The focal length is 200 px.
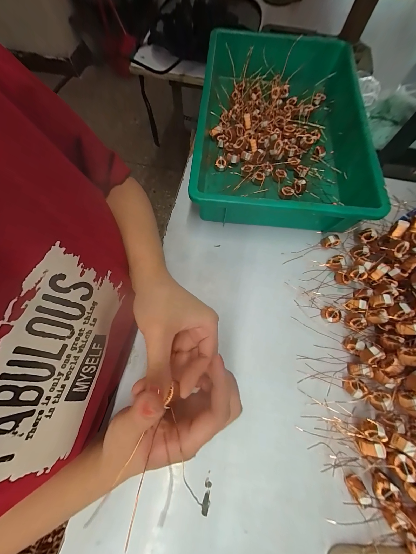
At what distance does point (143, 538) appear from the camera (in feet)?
0.721

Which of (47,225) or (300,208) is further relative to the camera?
(300,208)

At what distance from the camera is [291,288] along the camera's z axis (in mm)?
320

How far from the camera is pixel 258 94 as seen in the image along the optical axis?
418 millimetres

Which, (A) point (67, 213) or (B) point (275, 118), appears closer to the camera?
(A) point (67, 213)

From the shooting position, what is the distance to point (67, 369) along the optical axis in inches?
6.74

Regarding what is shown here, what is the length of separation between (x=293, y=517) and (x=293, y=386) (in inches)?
5.32

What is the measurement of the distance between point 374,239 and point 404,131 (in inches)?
8.06

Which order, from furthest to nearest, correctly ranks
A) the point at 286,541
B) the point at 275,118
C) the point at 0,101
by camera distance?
1. the point at 275,118
2. the point at 286,541
3. the point at 0,101

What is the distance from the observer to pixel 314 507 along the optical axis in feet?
0.754

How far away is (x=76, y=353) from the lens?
17.5 centimetres

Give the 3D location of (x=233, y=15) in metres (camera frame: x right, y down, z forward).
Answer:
(0.061, -0.626, 0.477)

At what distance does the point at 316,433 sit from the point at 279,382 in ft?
0.221

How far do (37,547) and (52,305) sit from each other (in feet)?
3.184

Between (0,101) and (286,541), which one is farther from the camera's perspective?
(286,541)

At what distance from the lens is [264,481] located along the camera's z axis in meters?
0.242

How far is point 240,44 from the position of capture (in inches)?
16.34

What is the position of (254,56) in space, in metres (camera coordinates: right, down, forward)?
(0.096, -0.456, 0.413)

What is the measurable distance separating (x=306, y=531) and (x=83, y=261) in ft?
1.230

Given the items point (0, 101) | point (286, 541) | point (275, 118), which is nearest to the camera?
point (0, 101)

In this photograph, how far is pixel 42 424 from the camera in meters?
0.161

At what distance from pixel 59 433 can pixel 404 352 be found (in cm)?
37.2

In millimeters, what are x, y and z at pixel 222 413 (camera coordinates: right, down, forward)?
(11, 108, 157)
